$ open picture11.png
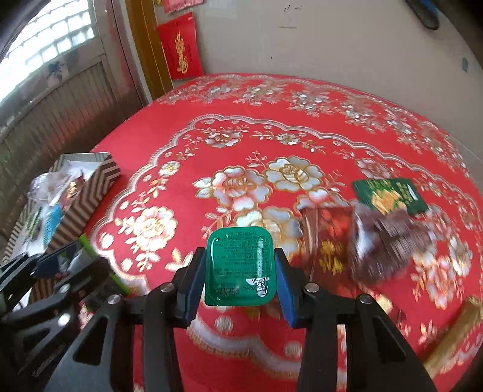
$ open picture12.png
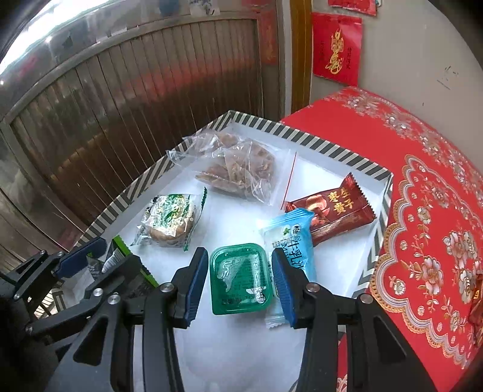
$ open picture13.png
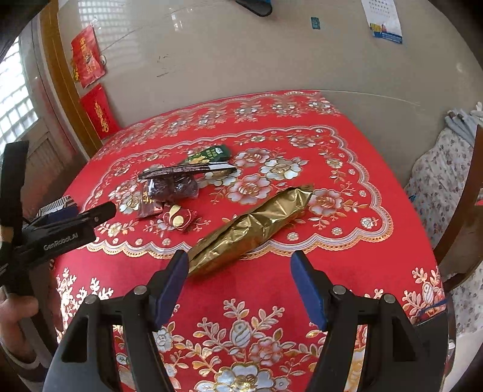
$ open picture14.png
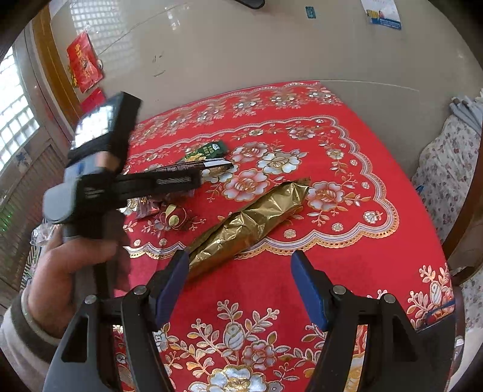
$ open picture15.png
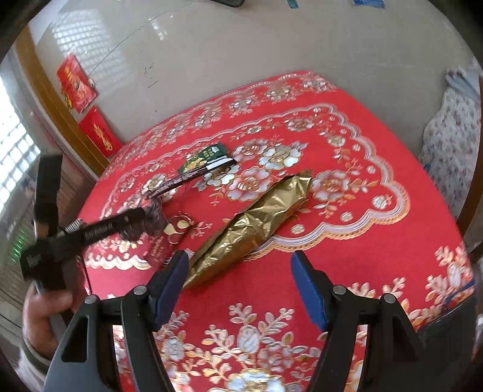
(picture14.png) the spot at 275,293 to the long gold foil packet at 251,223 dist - 71mm
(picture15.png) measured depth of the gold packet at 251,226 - 173mm
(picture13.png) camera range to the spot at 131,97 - 567mm
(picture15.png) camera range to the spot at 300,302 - 133mm
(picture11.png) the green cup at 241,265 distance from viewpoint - 109mm
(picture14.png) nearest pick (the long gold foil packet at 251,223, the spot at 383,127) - The long gold foil packet at 251,223
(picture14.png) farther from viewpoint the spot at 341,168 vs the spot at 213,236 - The spot at 341,168
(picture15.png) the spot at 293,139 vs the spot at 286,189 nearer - The spot at 286,189
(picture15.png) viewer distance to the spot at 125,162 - 523mm
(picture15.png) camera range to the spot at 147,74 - 487mm
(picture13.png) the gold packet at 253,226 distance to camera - 186mm
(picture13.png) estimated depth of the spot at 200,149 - 357mm
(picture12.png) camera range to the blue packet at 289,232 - 133mm
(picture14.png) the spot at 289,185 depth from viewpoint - 188mm
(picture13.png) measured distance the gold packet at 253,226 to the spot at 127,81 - 756mm
